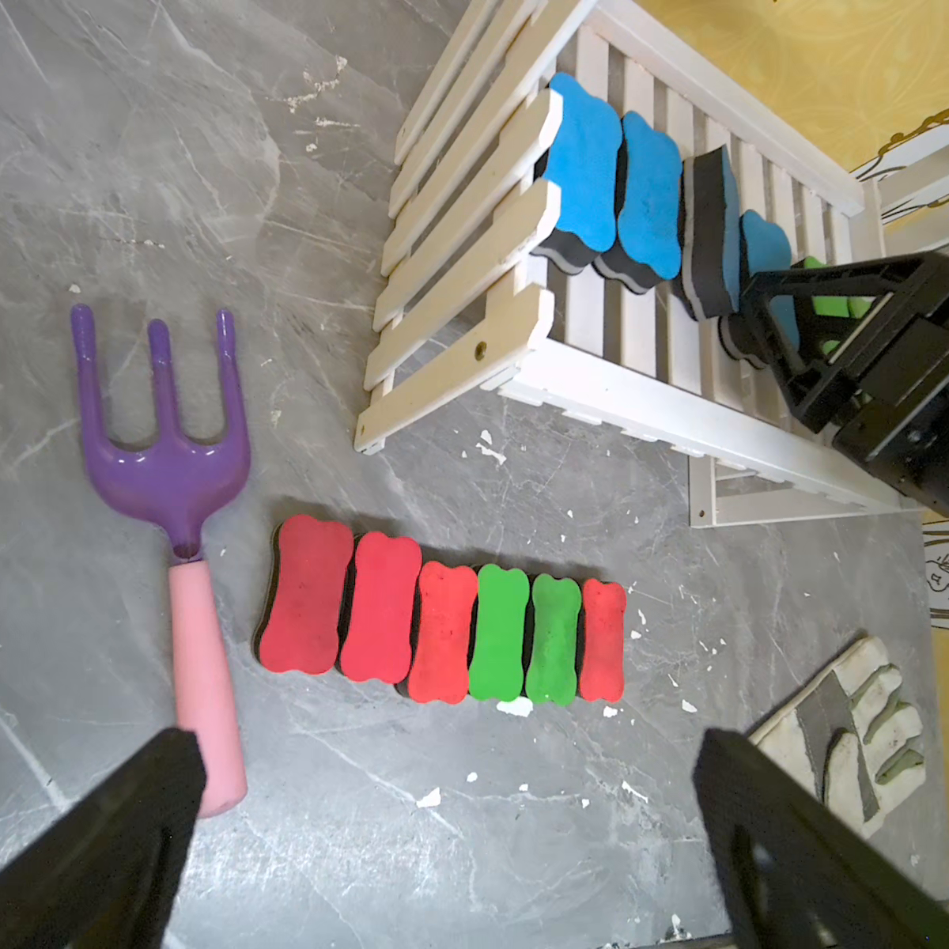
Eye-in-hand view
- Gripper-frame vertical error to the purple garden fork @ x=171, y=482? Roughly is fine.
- Shift 4 cm down.
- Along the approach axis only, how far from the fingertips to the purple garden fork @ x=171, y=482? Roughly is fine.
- Close to 16 cm.
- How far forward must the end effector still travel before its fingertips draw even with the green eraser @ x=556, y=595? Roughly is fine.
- 20 cm in the pointing direction.
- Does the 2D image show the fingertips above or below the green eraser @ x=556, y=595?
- The fingertips appear below the green eraser @ x=556, y=595 in the 2D image.
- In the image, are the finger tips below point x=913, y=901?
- No.
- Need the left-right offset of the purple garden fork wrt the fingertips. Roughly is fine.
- Estimate: 13 cm left.
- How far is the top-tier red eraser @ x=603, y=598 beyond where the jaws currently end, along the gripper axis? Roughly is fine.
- The top-tier red eraser @ x=603, y=598 is 21 cm ahead.
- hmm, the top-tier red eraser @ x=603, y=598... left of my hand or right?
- Looks like right.
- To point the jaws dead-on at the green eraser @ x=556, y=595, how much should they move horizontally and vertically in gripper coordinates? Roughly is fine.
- Move the gripper 7 cm right and 13 cm down.
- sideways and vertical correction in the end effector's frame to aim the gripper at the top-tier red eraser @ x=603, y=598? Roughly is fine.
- Move 11 cm right and 15 cm down.
